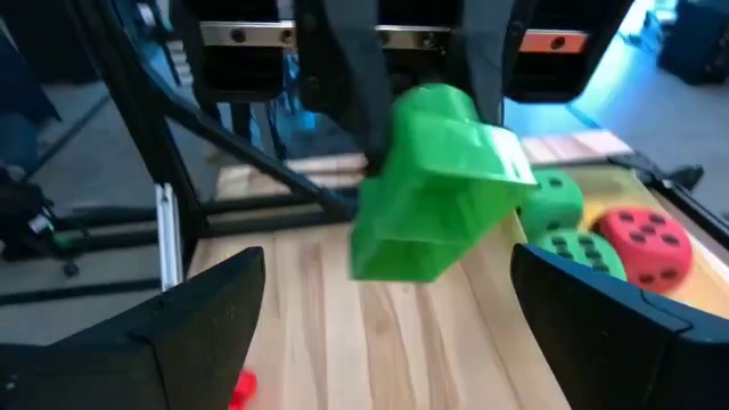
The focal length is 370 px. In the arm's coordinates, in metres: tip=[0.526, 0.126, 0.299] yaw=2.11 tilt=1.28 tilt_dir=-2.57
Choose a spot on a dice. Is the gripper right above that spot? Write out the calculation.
Dice: pixel (638, 246)
Where the gripper would land: (398, 266)
Error right in the image ~ 0.263 m
Error up in the image ~ 0.213 m
Image right, in the arm's axes = (cos(yaw), sin(yaw)) = (cos(2.11), sin(2.11)) = (-0.513, 0.858)
Image up, in the arm's axes = (-sin(yaw), cos(yaw)) = (-0.858, -0.513)
Move = error right * image right + error up * image up = 0.263 * (-0.513, 0.858) + 0.213 * (-0.858, -0.513) = (-0.318, 0.116) m
Goal = tip + move = (0.526, 0.126) + (-0.318, 0.116) = (0.208, 0.242) m
Distance to move = sqrt((-0.318)**2 + 0.116**2) = 0.338 m
Lined up (within 0.02 m)? 0.338 >= 0.02, so no
